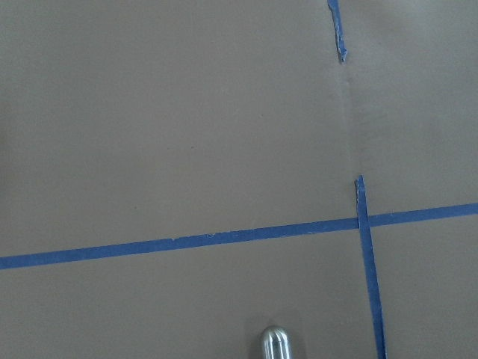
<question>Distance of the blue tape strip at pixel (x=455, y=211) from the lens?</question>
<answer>31.3 cm</answer>
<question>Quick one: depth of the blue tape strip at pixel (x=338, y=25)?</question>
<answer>32.6 cm</answer>
